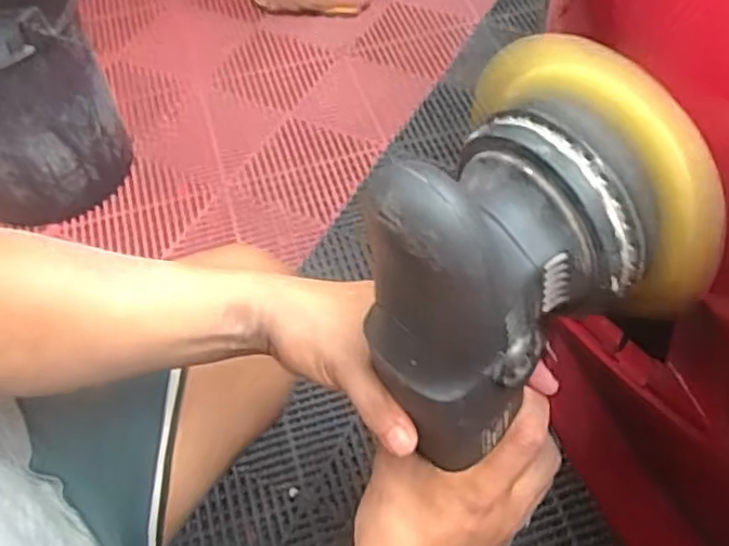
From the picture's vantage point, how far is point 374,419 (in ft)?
1.23

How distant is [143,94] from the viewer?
1.40m

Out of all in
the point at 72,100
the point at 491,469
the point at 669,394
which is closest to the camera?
the point at 491,469

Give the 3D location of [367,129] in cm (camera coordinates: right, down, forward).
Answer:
(0.7, -24.6, 124.9)

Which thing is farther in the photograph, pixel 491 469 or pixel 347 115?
pixel 347 115

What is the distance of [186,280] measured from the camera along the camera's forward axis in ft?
1.41

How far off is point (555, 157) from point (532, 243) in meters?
0.04

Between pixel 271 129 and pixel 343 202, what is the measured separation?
8.75 inches

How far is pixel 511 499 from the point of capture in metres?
0.40

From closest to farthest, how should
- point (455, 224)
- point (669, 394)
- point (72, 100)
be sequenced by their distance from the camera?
point (455, 224)
point (669, 394)
point (72, 100)

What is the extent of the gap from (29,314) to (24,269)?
0.03 m

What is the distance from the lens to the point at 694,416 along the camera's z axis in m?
0.44

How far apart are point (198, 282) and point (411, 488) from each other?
0.18 meters

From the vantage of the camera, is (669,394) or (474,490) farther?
(669,394)

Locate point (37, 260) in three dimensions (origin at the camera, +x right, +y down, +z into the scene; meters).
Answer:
(-0.188, -0.006, 0.419)

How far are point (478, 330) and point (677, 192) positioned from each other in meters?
0.11

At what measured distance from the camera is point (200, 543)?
0.83 metres

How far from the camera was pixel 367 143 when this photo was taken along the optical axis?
1234 millimetres

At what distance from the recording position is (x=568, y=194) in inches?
12.13

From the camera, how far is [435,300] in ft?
1.06

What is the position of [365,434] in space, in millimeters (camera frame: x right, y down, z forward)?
(2, 207, 894)

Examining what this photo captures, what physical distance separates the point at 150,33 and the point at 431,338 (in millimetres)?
1397

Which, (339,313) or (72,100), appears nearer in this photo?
(339,313)
